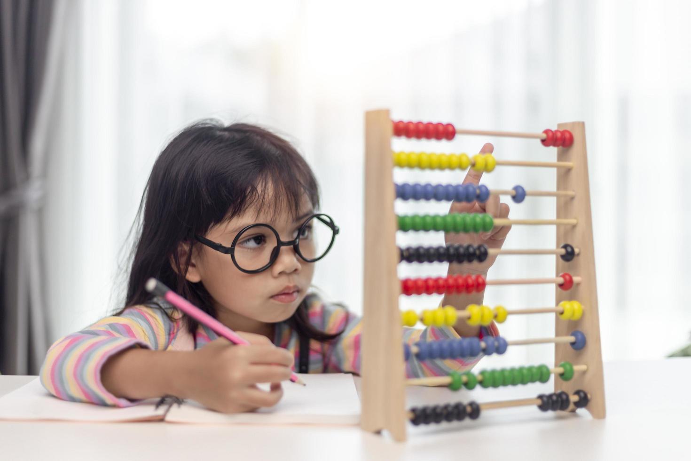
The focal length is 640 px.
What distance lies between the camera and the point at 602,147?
2.95 meters

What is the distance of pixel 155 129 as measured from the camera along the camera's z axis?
2809 mm

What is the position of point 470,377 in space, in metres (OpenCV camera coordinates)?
(0.15, 0.17, 0.75)

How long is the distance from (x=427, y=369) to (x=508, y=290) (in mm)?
1911

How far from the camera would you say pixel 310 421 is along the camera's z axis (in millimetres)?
751

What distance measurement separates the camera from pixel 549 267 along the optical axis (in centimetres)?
291

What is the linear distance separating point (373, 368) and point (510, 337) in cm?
238

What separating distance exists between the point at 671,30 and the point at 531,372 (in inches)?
109

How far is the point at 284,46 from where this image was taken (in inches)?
111

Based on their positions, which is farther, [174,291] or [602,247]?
[602,247]

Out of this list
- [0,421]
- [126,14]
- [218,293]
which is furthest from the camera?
[126,14]

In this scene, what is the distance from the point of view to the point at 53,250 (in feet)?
9.11

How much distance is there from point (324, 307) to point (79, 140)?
186 centimetres

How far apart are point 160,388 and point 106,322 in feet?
0.82

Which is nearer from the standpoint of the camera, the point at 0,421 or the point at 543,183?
the point at 0,421

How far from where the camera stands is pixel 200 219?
1129 millimetres

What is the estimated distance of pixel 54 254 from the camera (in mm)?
2779

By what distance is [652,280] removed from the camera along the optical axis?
2982 millimetres

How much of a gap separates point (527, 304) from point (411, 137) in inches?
93.2

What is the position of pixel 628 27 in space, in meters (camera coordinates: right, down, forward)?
(1.30, -0.93, 2.94)

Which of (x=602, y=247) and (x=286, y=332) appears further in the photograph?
(x=602, y=247)

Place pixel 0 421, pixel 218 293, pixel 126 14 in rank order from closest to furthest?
pixel 0 421, pixel 218 293, pixel 126 14

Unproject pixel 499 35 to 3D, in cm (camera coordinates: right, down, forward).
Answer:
(70, -88, 289)
